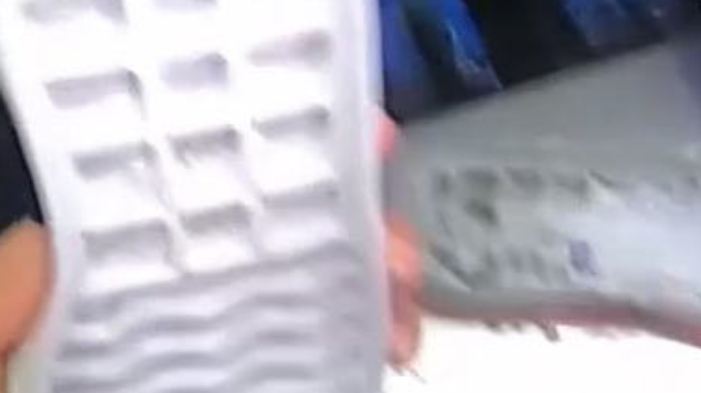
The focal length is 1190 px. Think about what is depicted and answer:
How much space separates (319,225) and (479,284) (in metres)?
0.250

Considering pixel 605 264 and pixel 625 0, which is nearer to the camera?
pixel 605 264

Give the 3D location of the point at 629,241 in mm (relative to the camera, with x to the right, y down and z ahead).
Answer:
(123, 20, 517)

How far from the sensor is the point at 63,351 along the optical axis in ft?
0.842

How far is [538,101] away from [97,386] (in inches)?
13.25

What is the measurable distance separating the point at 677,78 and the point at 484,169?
0.393 feet

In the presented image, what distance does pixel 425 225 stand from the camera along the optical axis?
516 mm

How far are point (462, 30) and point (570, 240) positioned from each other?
0.487ft

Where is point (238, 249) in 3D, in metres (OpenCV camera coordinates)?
(-0.024, 0.011, 0.256)

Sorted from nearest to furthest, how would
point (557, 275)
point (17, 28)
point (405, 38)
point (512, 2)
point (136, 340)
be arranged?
point (17, 28) < point (136, 340) < point (557, 275) < point (405, 38) < point (512, 2)

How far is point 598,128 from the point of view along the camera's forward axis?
0.550 metres

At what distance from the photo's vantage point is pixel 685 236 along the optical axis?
52.0cm

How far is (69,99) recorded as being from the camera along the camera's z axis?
22.6cm

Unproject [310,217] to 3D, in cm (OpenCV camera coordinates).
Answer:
(-0.9, 0.5, 26.0)

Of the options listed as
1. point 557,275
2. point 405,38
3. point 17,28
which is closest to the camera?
point 17,28

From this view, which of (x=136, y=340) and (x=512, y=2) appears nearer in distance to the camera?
(x=136, y=340)

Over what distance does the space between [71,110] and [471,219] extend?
312 millimetres

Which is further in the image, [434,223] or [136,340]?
[434,223]

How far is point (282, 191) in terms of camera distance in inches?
9.90

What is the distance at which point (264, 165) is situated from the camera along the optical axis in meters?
0.247

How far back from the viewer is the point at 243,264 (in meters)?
0.259

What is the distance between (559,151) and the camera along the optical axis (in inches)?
21.15

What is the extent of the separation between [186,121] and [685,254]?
0.336 meters
